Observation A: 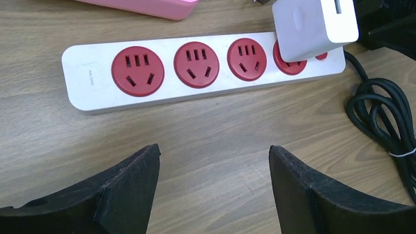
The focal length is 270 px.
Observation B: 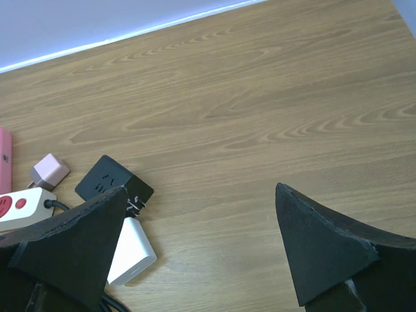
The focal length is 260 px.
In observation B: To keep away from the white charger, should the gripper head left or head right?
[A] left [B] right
B

